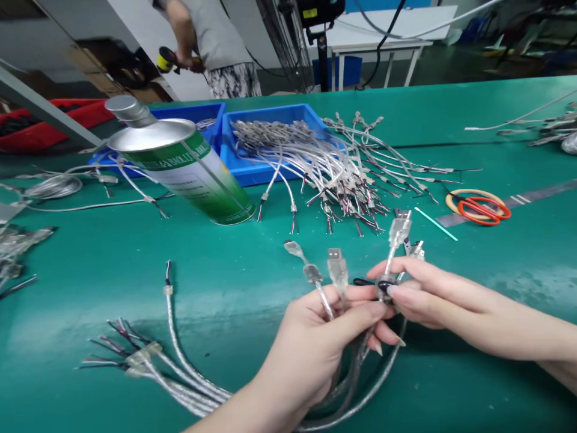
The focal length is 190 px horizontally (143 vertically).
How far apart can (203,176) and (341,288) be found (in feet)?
0.746

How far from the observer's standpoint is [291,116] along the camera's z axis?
585 millimetres

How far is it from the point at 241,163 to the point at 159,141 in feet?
0.866

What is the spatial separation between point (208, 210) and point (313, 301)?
0.234 metres

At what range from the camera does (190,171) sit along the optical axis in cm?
24.4

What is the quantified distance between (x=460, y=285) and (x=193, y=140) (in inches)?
11.79

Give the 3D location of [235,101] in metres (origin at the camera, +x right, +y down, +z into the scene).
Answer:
(-0.275, -0.837, 1.137)

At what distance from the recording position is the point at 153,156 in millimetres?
219

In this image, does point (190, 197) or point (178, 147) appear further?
point (190, 197)

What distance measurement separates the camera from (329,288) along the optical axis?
6.70 inches

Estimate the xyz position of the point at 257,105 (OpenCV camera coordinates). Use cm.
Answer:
(-14.7, -77.0, 106.4)

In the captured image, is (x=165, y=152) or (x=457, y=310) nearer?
(x=457, y=310)

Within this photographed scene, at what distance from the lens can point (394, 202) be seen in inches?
12.73

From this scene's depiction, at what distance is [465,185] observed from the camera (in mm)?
321

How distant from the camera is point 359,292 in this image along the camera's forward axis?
0.518 feet

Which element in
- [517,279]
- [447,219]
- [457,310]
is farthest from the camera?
[447,219]

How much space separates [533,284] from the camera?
189 mm

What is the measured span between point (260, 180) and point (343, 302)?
0.329m

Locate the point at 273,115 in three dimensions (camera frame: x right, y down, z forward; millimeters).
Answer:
(-36, -403, 598)

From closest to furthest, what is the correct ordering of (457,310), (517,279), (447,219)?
(457,310), (517,279), (447,219)

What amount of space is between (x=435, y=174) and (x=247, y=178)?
0.387 m

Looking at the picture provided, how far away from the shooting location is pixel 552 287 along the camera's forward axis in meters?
0.182

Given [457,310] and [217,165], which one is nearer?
[457,310]
